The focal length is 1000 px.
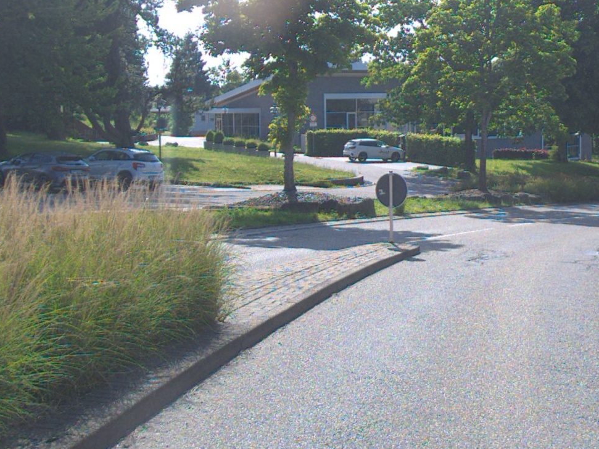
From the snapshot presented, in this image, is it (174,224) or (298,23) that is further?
(298,23)

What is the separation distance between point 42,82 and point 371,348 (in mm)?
40155

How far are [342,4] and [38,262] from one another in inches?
1006

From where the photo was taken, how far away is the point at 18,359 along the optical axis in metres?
4.81

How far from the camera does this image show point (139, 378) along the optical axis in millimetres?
6512

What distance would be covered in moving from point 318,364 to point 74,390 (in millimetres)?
2267

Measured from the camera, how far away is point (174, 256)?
25.0 feet

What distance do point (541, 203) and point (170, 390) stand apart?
37.9 m

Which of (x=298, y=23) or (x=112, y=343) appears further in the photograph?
(x=298, y=23)

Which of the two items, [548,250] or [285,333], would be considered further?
[548,250]

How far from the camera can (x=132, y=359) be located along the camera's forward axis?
663cm

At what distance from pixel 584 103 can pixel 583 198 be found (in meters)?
23.9

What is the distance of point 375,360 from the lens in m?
7.76

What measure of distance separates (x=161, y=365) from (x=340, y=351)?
181cm

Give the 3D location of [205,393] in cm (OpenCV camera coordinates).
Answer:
(-62, 107, 685)

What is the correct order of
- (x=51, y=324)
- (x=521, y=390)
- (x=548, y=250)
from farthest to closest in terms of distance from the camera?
1. (x=548, y=250)
2. (x=521, y=390)
3. (x=51, y=324)

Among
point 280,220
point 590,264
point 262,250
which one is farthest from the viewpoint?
point 280,220

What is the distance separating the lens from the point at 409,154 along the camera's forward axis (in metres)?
73.9

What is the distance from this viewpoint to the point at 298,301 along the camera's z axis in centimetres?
1015

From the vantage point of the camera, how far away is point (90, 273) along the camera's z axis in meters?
6.24

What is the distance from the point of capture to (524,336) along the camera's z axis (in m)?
8.98

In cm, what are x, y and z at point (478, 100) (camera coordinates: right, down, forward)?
(703, -465, 3859)

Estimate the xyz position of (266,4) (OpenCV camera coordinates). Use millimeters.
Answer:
(-933, -5831, 27667)
